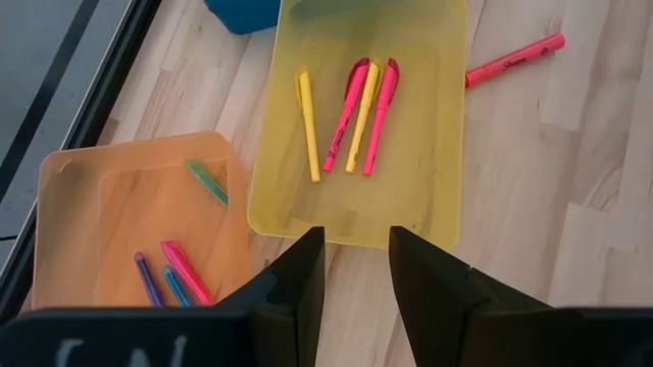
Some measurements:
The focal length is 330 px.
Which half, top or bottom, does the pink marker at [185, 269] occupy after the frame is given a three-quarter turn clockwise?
bottom
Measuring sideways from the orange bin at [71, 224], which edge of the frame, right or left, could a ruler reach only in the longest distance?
right
